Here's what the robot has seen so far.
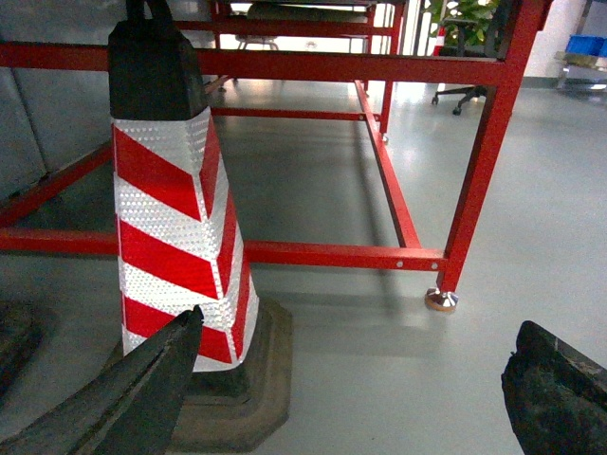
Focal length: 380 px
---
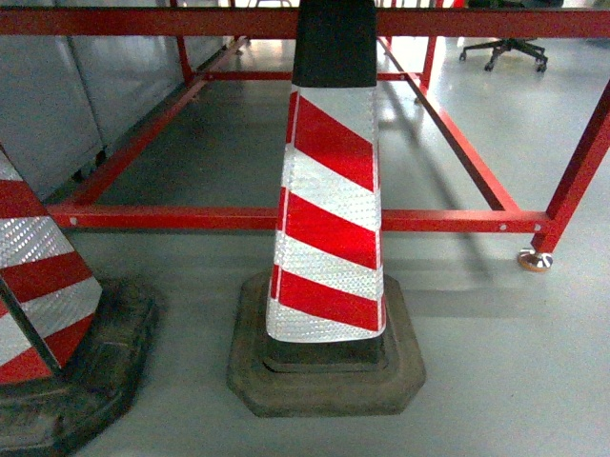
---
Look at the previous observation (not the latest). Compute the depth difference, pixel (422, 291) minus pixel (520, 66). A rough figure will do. 43 centimetres
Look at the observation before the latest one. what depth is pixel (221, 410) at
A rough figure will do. 67 centimetres
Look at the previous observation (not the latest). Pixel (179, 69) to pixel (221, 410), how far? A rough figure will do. 55 centimetres
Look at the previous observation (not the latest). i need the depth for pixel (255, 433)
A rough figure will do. 65 centimetres
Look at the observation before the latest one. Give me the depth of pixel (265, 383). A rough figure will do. 72 centimetres
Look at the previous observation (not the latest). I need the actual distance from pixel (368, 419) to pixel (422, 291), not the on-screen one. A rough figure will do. 46 centimetres
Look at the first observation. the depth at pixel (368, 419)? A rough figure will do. 71 centimetres
